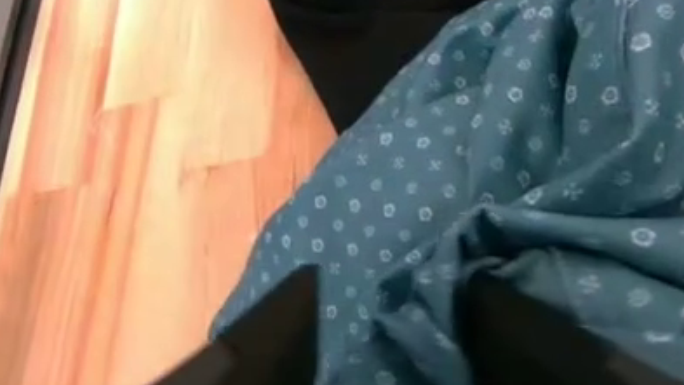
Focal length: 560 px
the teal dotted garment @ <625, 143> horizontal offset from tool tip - right: 1.5 inches
